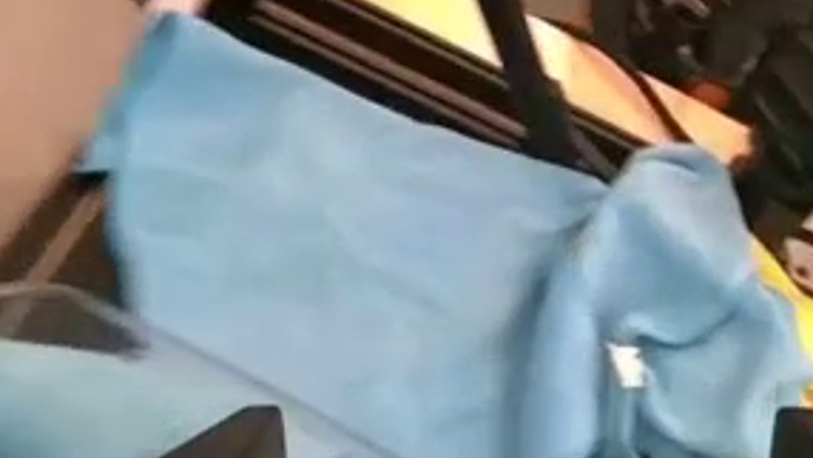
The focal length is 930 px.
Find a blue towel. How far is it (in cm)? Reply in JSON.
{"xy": [513, 311], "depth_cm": 48.7}
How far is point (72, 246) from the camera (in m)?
0.42
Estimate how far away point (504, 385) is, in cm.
45.4
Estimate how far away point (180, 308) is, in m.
0.41
